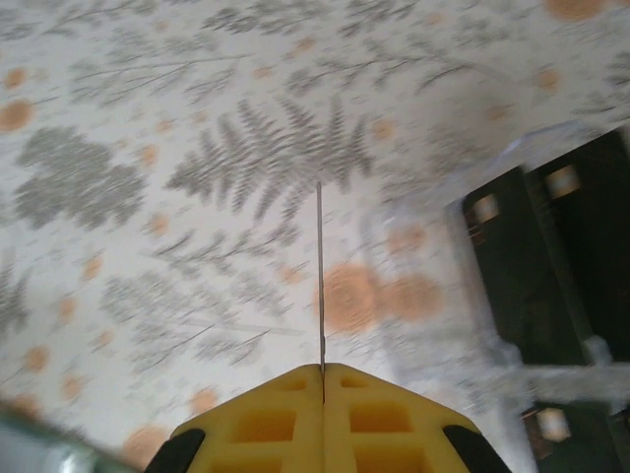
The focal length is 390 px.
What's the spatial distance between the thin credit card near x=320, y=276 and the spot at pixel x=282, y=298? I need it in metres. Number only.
0.030
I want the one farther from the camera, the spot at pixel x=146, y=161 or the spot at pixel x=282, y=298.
spot at pixel x=146, y=161
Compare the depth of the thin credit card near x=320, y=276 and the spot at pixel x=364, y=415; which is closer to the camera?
spot at pixel x=364, y=415
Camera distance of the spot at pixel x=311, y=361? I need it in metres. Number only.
0.252
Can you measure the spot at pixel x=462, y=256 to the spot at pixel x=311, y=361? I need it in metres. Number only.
0.120
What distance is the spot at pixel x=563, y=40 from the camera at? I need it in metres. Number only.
0.266
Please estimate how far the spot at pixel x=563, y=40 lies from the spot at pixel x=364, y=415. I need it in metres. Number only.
0.306
